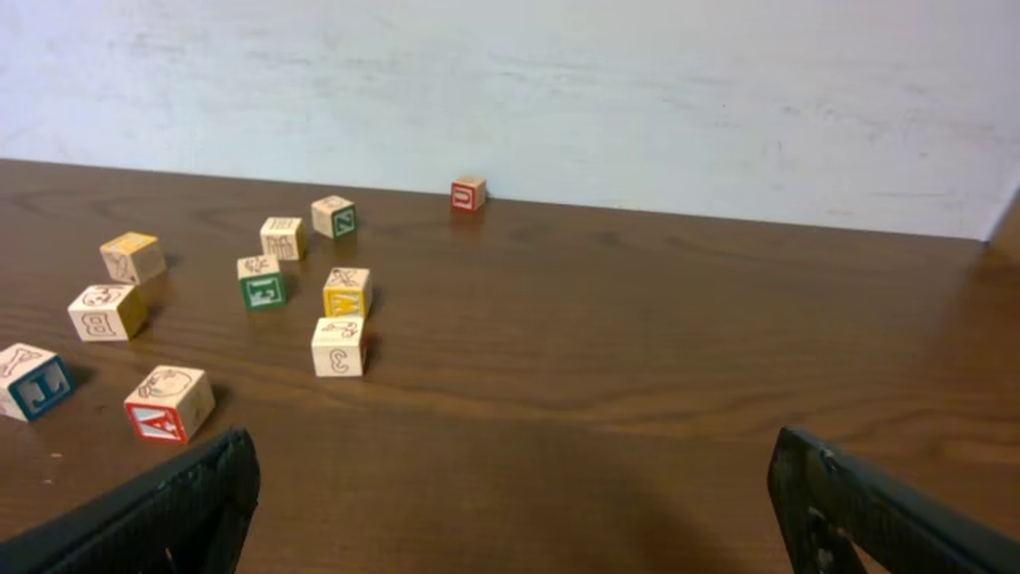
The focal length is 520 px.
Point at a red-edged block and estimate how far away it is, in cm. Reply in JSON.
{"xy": [168, 404], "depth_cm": 27.5}
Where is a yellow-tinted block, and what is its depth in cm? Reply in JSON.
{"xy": [346, 294], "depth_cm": 38.1}
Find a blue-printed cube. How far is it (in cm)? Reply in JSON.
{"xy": [32, 380], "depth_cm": 29.3}
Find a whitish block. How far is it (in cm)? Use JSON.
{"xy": [340, 345], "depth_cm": 33.0}
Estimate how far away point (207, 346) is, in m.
0.361
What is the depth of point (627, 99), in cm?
54.7
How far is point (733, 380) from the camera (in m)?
0.370
